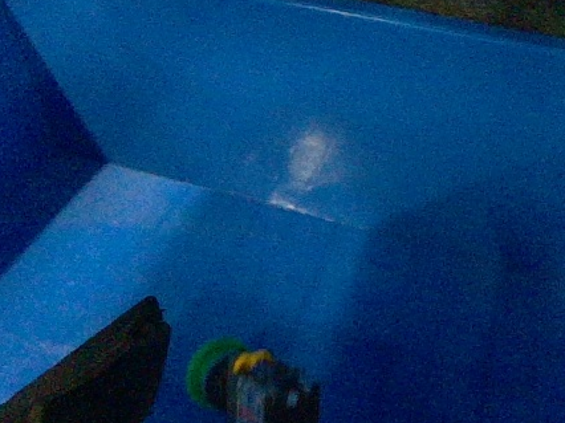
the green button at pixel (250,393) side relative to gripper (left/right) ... left
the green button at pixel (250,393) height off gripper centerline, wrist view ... down 4.7 inches
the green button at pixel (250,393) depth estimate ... 9.2 inches
